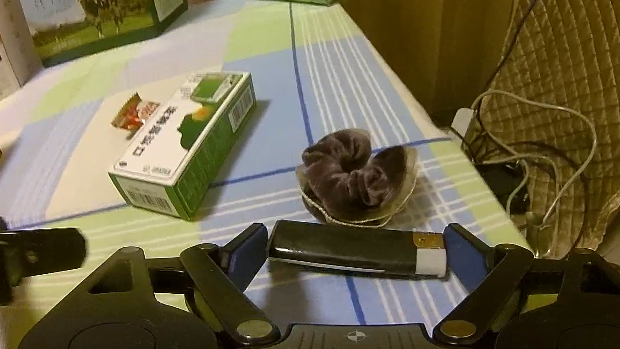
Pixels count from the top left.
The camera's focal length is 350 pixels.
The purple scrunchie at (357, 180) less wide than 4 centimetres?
no

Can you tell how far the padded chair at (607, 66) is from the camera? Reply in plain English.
I'd estimate 43.9 centimetres.

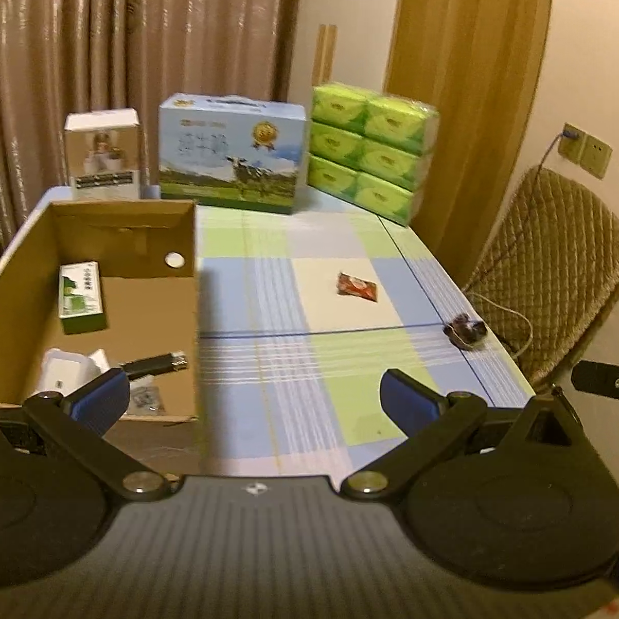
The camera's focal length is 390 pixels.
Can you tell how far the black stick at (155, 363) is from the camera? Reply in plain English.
I'd estimate 42.9 centimetres.

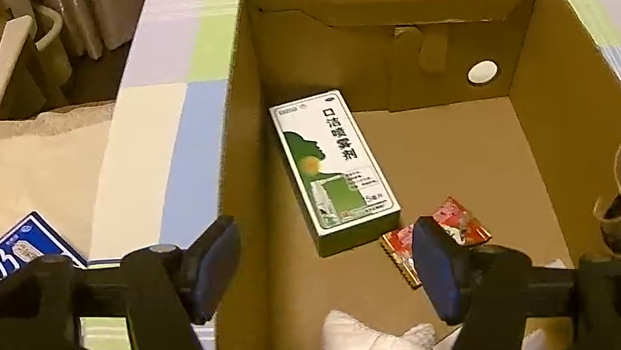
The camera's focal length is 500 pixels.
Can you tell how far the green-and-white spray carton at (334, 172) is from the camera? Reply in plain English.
I'd estimate 33.3 centimetres.

